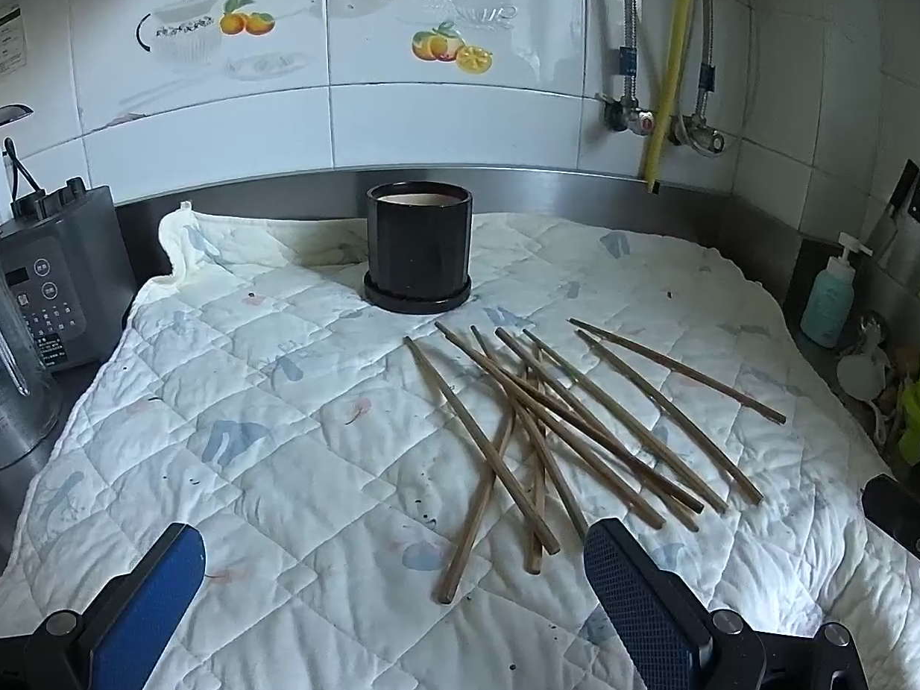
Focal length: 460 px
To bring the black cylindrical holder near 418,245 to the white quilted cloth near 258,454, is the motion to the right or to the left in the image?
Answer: Left
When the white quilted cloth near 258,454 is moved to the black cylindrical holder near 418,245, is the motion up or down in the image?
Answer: Up
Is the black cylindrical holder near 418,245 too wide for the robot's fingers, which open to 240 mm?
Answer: No
